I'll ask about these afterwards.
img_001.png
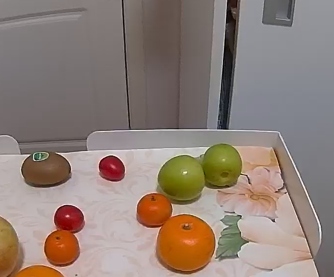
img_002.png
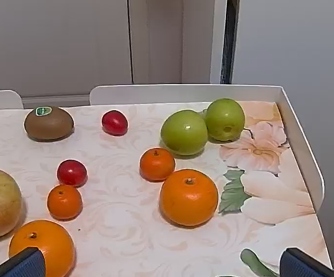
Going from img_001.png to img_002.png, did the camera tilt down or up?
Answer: Down.
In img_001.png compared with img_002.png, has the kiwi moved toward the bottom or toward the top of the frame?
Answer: Toward the bottom.
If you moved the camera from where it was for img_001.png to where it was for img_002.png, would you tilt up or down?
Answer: Down.
